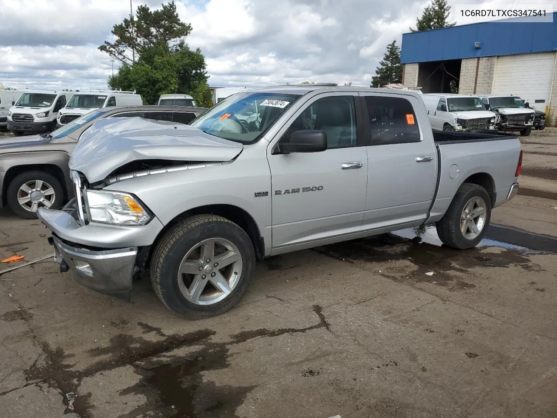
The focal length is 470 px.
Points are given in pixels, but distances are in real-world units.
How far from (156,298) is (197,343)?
0.95 m

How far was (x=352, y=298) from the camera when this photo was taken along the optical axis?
170 inches

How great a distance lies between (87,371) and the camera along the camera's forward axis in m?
3.13

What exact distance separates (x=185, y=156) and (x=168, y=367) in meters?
1.53

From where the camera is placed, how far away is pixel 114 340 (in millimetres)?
3541

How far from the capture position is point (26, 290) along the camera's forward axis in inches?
173

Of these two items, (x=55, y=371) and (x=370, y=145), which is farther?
(x=370, y=145)

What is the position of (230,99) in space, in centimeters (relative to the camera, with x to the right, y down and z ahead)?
(-52, -120, 514)

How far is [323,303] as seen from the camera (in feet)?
13.9

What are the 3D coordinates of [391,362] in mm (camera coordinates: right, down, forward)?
(788, 1067, 3275)

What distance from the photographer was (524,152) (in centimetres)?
1675

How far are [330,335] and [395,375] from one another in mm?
640

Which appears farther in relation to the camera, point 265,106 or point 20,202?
point 20,202

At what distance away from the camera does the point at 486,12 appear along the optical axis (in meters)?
31.5

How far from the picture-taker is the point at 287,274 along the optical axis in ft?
16.2

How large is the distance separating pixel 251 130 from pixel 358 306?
184 cm

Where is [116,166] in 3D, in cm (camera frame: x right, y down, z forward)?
(-117, -30, 340)

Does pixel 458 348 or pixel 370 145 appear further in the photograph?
pixel 370 145

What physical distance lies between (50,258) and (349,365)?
364cm

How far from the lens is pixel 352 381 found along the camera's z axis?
305 cm

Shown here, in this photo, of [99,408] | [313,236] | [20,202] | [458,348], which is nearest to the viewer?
[99,408]

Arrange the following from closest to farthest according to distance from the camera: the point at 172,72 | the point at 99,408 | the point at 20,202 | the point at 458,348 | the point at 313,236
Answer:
the point at 99,408 < the point at 458,348 < the point at 313,236 < the point at 20,202 < the point at 172,72

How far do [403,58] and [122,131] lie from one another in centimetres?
3614
